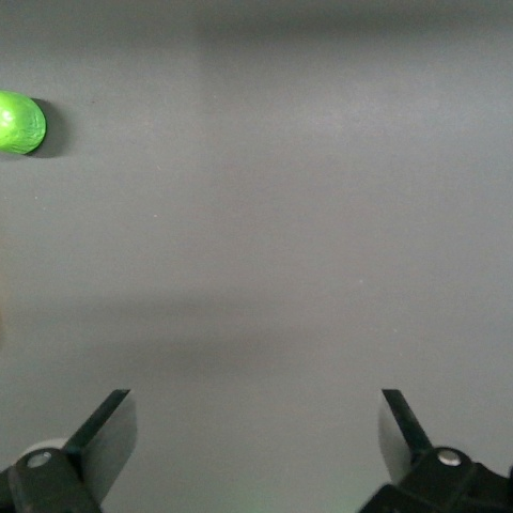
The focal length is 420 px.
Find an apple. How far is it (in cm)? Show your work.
Position in the image: (4, 121)
Edge pixels: (0, 150), (11, 92)
Apparent size = √((11 - 0)² + (150 - 92)²) = 59 px
Physical size ≈ 7.1 cm
Distance from the camera = focal length × physical size / apparent size = 420 × 7.1 / 59 = 50.5 cm
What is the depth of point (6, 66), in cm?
52.5
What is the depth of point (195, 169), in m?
0.542
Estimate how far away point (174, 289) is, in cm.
57.4
